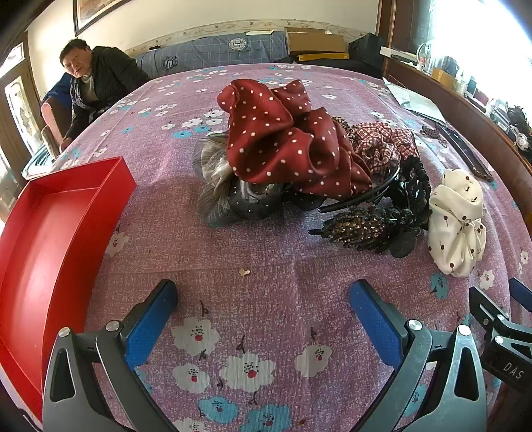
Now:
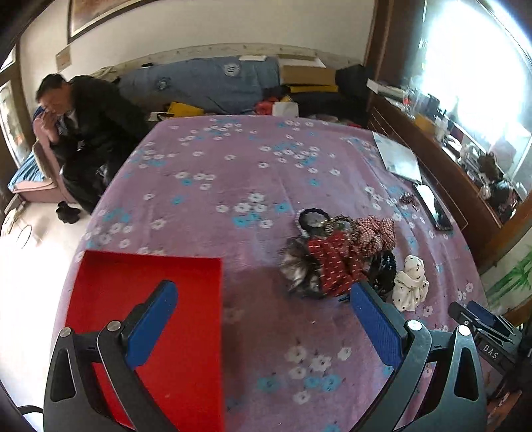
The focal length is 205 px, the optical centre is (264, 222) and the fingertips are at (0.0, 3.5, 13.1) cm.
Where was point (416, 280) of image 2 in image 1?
[470, 203]
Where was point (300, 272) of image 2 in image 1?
[221, 165]
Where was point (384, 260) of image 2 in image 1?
[405, 177]
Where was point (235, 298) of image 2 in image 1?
[131, 220]
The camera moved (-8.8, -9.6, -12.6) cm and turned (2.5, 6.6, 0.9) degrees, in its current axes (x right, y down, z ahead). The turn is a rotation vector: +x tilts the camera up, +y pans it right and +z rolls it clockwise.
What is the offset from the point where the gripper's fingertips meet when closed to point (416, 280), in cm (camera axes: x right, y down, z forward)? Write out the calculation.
In image 1: (470, 203)
Lens distortion: too large to triangulate
Depth by eye ≈ 22.7 cm
Right of the camera ≈ 21.8 cm
Down from the camera ≈ 8.5 cm
Offset = (right, down, depth) - fingertips = (21.8, 8.5, 22.7) - (0.0, 3.5, 13.1) = (21.8, 5.0, 9.6) cm
Between the fingers? no
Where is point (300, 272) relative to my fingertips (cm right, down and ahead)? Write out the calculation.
In image 1: (221, 165)
Lens distortion: small
Without the rotation = (221, 165) rotated by (-2.5, -6.6, -0.9) degrees = (195, 174)
Parallax in x = 195 - 300 = -105 px
Pixels from centre = 195 - 264 = -69 px
Depth = (focal length · move right - pixels from centre · move ahead) / parallax = (205 · (-8.8) - (-69) · (-12.6)) / (-105) = (-1804 - 869.4) / (-105) = -2673.4 / (-105) = 25.5 cm
Right of the camera ≈ 4.6 cm
Down from the camera ≈ 6.5 cm
Offset = (right, down, depth) - fingertips = (4.6, 6.5, 25.5) - (0.0, 3.5, 13.1) = (4.6, 3.0, 12.4) cm
Between the fingers? no
